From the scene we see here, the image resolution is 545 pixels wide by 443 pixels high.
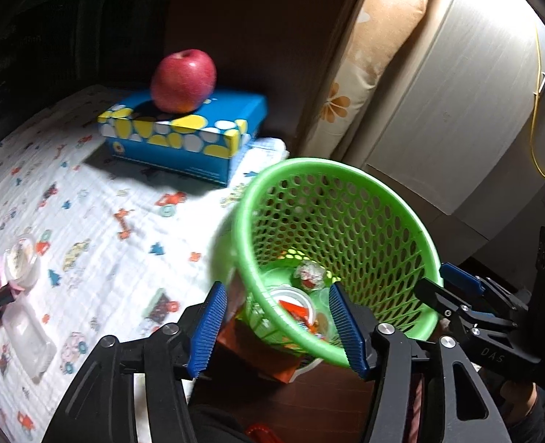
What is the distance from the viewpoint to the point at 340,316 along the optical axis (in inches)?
3.72

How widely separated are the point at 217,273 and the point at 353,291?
28.7 cm

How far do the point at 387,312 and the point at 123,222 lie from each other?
0.379 metres

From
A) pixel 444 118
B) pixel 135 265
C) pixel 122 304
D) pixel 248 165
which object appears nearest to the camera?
pixel 122 304

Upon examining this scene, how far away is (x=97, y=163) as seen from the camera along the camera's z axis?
0.281m

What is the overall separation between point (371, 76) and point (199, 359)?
2.250 feet

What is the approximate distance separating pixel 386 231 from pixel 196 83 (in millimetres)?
341

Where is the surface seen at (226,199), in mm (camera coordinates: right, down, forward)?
(-59, -28, 284)

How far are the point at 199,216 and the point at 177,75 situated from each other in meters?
0.173

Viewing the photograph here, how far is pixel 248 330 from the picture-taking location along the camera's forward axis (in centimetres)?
42.0

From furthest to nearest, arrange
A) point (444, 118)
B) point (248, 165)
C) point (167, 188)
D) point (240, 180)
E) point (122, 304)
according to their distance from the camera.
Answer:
point (444, 118), point (248, 165), point (240, 180), point (167, 188), point (122, 304)

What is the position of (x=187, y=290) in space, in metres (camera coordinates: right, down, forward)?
(-0.084, 0.067, 0.202)

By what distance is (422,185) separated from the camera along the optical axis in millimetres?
571

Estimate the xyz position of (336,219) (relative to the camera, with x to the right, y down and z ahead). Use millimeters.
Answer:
(109, -3, 373)

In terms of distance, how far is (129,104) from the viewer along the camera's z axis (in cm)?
25.6

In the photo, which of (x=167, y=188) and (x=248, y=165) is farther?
(x=248, y=165)

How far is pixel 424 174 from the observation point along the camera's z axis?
542 millimetres

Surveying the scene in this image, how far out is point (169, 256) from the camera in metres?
0.220

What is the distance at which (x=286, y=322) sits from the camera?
15.4 centimetres

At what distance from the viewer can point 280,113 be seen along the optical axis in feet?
1.154

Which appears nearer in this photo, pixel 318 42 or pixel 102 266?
pixel 102 266

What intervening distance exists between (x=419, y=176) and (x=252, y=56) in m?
0.554
